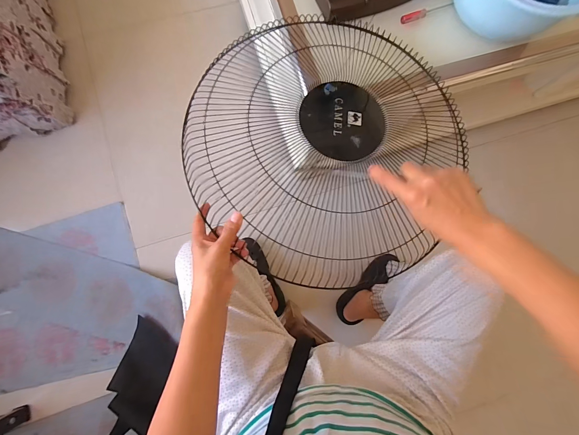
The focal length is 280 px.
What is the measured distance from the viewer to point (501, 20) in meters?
0.510

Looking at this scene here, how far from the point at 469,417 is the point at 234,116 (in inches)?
46.51

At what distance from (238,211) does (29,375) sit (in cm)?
98.5

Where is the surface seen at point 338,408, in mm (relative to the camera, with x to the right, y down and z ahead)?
(69, 270, 400)

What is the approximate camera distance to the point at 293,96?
1.391ft

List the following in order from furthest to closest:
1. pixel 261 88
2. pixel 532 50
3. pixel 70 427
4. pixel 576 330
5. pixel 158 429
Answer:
pixel 70 427
pixel 532 50
pixel 261 88
pixel 158 429
pixel 576 330

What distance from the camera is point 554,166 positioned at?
959mm

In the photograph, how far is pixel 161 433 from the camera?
0.997 feet

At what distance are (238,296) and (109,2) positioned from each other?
4.703 feet

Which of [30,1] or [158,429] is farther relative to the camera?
[30,1]

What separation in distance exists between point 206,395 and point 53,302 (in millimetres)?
886

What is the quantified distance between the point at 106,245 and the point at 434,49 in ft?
3.410

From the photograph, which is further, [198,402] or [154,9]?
[154,9]

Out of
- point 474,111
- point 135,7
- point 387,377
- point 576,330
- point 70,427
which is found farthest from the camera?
point 135,7

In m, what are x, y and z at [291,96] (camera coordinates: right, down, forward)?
(0.003, -0.181, 0.424)

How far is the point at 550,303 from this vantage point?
0.274 metres

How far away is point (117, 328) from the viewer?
0.884 meters

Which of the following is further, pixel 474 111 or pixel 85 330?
pixel 474 111

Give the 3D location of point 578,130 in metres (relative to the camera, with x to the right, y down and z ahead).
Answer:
(1.032, -0.309, 1.009)

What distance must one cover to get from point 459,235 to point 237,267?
346 millimetres

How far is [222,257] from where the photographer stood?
37.4cm

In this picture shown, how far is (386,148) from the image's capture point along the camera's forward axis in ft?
1.378

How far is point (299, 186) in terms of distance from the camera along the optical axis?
401 millimetres
